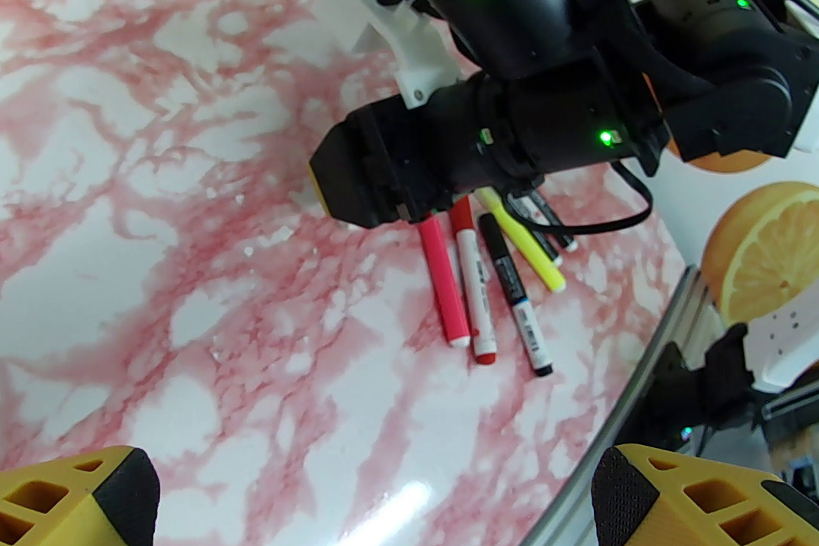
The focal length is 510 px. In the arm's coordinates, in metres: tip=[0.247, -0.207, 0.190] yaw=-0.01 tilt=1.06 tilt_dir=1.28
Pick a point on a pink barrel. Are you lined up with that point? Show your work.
Pink barrel: pixel (448, 288)
Spot straight below the gripper: (189, 477)
Gap right in the image ≈ 0.169 m
Gap up in the image ≈ 0.141 m
Image right, in the arm's axes = (cos(yaw), sin(yaw)) = (cos(-0.01), sin(-0.01)) = (1.000, -0.010)
Image up, in the arm's axes = (-sin(yaw), cos(yaw)) = (0.010, 1.000)
Move = gap right × image right + gap up × image up = 0.169 × (1.000, -0.010) + 0.141 × (0.010, 1.000) = (0.170, 0.139) m
Goal = tip + move = (0.247, -0.207) + (0.170, 0.139) = (0.417, -0.068) m
Length of the move = √(0.170² + 0.139²) = 0.220 m
Lined up (within 0.02 m)? 0.220 ≥ 0.02, so no
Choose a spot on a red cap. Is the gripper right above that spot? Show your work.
Red cap: pixel (464, 221)
Spot straight below the gripper: (189, 477)
Gap right in the image ≈ 0.190 m
Gap up in the image ≈ 0.202 m
Image right, in the arm's axes = (cos(yaw), sin(yaw)) = (cos(-0.01), sin(-0.01)) = (1.000, -0.010)
Image up, in the arm's axes = (-sin(yaw), cos(yaw)) = (0.010, 1.000)
Move = gap right × image right + gap up × image up = 0.190 × (1.000, -0.010) + 0.202 × (0.010, 1.000) = (0.192, 0.200) m
Goal = tip + move = (0.247, -0.207) + (0.192, 0.200) = (0.439, -0.007) m
Length of the move = √(0.192² + 0.200²) = 0.277 m
Lined up (within 0.02 m)? 0.277 ≥ 0.02, so no
